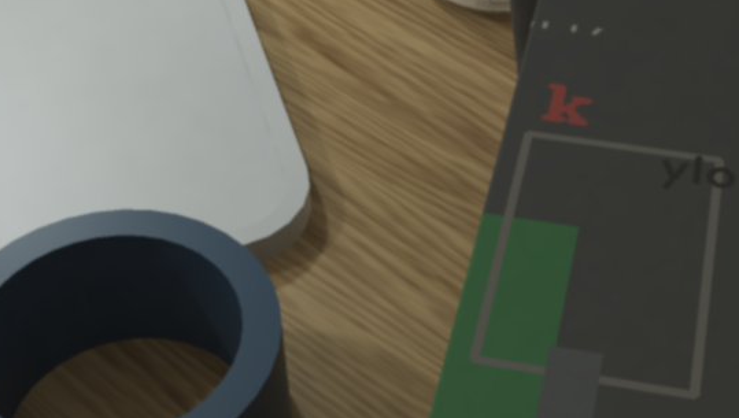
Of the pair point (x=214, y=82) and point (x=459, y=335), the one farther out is point (x=214, y=82).
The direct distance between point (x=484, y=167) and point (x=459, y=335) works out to 25.9 centimetres.
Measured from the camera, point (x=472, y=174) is 52.6 centimetres away.
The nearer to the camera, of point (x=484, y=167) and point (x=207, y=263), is point (x=207, y=263).
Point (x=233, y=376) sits 40.4 centimetres from the camera.
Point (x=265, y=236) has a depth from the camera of 49.2 centimetres.
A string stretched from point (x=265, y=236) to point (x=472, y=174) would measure 8.2 centimetres.
